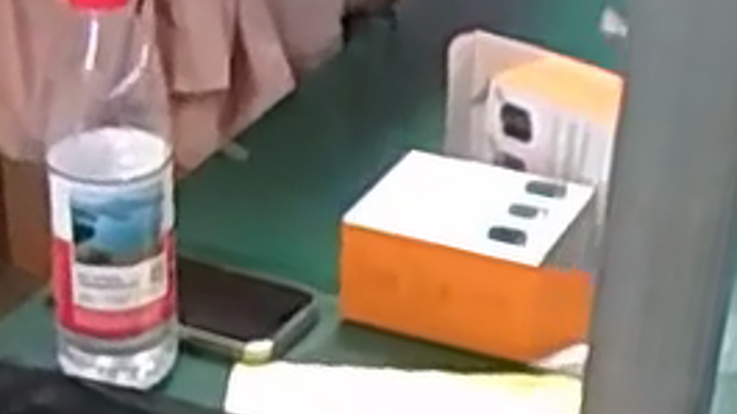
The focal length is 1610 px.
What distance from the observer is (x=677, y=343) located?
394 millimetres

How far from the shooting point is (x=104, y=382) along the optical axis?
2.691 ft

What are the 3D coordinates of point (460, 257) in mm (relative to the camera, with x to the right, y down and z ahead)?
(48, 27, 860)

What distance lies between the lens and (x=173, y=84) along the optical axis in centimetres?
116.6

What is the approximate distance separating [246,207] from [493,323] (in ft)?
0.90

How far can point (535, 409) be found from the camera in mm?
851

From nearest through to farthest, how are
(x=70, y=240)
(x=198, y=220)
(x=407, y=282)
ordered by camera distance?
(x=70, y=240) < (x=407, y=282) < (x=198, y=220)

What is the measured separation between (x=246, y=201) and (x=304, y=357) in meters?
0.24

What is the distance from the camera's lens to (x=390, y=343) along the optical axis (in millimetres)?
881

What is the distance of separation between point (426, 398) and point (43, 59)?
1.595 ft

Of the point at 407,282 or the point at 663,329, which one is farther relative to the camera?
the point at 407,282

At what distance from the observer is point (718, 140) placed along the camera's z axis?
0.38m

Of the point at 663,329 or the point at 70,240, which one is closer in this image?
the point at 663,329

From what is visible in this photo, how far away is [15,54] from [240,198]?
23.4 centimetres

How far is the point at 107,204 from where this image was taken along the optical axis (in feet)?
2.60

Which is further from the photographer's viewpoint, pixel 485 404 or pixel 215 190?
pixel 215 190

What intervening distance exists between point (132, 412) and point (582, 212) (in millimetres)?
298

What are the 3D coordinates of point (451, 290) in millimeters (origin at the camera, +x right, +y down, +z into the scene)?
(45, 45, 877)

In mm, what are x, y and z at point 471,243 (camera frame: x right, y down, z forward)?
(55, 20, 874)

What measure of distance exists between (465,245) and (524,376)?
76mm

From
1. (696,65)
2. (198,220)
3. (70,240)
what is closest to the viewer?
(696,65)

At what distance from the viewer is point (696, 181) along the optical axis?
0.39 m

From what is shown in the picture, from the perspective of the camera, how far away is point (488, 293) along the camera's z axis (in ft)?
2.84
